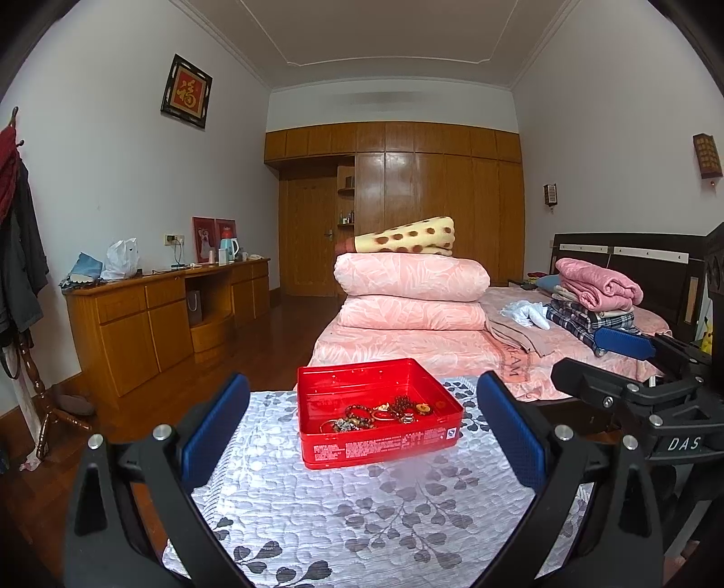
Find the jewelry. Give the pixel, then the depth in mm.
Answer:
(378, 414), 492 mm

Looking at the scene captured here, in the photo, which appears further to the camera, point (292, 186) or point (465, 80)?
point (292, 186)

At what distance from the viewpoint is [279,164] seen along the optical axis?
3.736 meters

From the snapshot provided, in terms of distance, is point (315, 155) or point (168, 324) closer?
point (168, 324)

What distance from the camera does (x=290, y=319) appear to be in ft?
9.854

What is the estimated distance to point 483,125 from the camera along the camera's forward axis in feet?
10.286

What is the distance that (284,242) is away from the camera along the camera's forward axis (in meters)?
4.296

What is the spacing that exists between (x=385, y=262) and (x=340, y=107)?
3.415 meters

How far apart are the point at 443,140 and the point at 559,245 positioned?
205.0 cm

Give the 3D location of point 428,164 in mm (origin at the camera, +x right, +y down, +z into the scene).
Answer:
(849, -1763, 3336)

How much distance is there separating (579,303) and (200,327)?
2.341 metres

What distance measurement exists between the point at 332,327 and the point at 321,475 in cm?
86.6

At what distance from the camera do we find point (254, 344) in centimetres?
215.8

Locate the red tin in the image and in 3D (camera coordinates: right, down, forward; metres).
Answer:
[317, 385], at (-0.098, 0.184, 0.560)

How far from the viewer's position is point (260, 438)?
1.326 feet

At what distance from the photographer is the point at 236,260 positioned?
244.6cm

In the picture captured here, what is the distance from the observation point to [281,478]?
0.318 metres

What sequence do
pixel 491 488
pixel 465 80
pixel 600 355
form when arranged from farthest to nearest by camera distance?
pixel 465 80 > pixel 600 355 > pixel 491 488

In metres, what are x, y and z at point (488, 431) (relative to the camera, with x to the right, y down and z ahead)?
(0.219, 0.237, 0.416)
